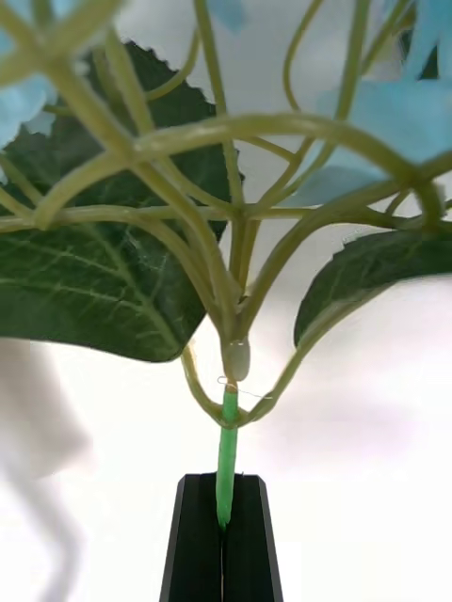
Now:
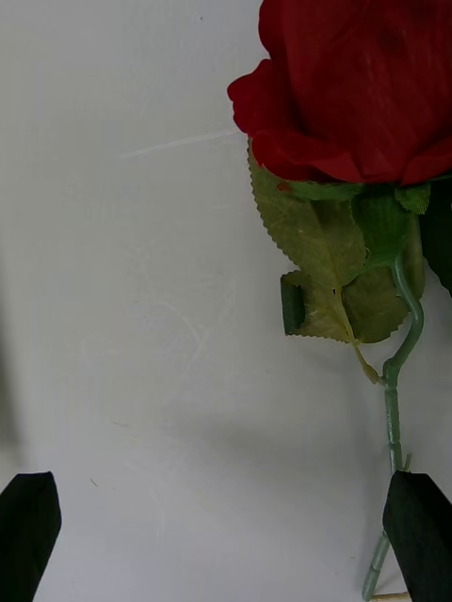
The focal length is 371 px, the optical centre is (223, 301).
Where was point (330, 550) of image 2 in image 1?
out of view
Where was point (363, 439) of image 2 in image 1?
out of view
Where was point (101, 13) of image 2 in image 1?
out of view
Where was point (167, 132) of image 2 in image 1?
out of view
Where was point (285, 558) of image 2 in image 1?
out of view
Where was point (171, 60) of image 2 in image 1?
out of view
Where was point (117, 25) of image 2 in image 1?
out of view
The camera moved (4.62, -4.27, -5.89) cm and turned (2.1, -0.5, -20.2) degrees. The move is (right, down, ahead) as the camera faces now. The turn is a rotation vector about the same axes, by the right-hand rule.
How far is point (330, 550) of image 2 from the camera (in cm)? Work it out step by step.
In image 1: out of view, so can't triangulate
Depth by eye ≈ 21.9 cm
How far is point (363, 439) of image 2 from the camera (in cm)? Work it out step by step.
In image 1: out of view, so can't triangulate
Depth by eye ≈ 18.6 cm
